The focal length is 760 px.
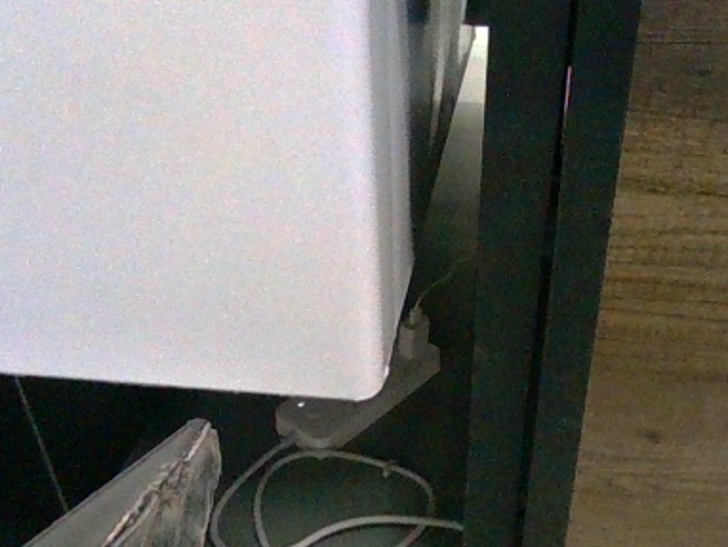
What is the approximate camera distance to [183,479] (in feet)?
0.297

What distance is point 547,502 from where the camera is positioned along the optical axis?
0.554 m

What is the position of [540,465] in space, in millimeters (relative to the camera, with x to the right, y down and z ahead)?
(128, 139, 535)

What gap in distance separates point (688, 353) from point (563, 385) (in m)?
0.083

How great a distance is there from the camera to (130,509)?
8.1 centimetres

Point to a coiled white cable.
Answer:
(330,542)

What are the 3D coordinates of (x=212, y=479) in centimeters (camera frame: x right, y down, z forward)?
(-2.0, 2.7, 10.2)

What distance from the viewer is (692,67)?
1.217 ft

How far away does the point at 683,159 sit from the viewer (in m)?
0.395

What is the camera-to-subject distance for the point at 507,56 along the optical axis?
38.5 centimetres

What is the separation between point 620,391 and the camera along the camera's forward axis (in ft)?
1.585

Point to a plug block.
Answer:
(349, 408)

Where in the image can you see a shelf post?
[511,248]

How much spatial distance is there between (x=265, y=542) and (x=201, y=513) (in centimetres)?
73.2

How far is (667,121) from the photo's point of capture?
0.387m

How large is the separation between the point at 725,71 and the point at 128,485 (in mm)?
373
